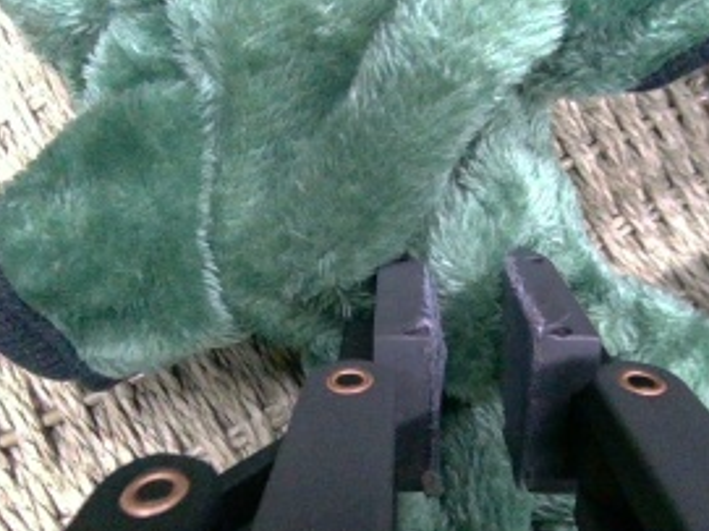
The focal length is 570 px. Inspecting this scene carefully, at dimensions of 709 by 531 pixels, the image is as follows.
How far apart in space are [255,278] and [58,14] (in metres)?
0.052

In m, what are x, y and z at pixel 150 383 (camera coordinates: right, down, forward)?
(-0.049, 0.029, 0.144)

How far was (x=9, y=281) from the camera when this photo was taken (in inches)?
4.36

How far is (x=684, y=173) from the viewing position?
0.145 metres

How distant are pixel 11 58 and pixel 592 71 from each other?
0.479 ft

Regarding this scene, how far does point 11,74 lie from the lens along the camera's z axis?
0.507 ft

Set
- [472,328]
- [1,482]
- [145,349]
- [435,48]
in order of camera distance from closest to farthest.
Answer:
[435,48] → [472,328] → [145,349] → [1,482]

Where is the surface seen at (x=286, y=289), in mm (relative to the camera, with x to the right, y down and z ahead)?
(-11, 4, 94)

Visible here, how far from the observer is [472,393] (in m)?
0.095

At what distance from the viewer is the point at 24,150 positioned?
0.498 ft

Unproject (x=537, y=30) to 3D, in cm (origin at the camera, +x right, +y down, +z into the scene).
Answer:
(2.4, -3.1, 7.2)

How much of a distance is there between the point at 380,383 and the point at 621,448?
0.029m

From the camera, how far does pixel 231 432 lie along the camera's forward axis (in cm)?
14.2

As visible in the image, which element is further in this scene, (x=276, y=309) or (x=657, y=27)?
(x=276, y=309)

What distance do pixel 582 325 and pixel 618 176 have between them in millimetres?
90

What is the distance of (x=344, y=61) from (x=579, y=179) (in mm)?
90

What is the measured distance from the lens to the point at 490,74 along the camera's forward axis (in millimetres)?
73

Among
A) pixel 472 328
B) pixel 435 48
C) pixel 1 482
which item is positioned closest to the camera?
pixel 435 48

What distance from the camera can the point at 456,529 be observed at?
10.7 centimetres

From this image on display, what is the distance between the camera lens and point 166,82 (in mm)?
87

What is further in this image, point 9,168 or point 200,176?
point 9,168

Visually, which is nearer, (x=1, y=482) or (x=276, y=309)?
(x=276, y=309)

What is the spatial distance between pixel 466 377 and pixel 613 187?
8.2 centimetres
